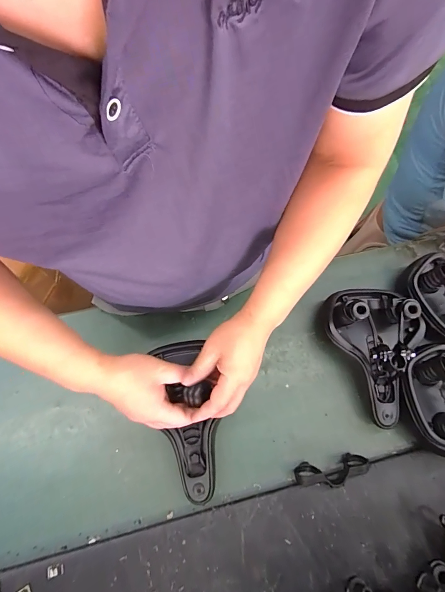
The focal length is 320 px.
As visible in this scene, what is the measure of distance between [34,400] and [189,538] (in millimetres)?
355

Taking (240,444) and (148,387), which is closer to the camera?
(148,387)

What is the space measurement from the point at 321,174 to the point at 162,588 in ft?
1.992

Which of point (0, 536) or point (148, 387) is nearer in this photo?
point (148, 387)

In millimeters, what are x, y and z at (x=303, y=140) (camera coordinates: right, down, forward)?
(66, -126, 252)

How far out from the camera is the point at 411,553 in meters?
0.509

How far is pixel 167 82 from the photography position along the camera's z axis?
0.172m

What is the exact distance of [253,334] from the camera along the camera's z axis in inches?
15.99

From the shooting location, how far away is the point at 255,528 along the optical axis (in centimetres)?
51.0

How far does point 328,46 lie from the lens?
0.175 meters

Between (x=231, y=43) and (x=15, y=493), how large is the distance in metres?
0.672

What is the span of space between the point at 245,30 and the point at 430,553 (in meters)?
0.722

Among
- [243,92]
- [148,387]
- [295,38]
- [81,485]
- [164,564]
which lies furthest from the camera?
[81,485]

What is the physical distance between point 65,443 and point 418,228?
100.9cm

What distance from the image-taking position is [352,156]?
0.957 feet

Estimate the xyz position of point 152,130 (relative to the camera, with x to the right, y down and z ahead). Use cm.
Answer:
(-4.5, -10.6, 20.0)

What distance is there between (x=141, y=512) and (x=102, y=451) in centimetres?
11.7

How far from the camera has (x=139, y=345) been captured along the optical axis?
2.055 ft

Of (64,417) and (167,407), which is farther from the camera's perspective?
(64,417)

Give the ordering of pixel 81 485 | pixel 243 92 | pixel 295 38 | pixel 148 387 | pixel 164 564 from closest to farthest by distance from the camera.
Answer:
pixel 295 38, pixel 243 92, pixel 148 387, pixel 164 564, pixel 81 485

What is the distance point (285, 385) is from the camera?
614 millimetres

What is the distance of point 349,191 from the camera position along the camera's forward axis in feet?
1.018

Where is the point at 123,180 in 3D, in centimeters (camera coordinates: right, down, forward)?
(-7.0, -8.2, 22.2)
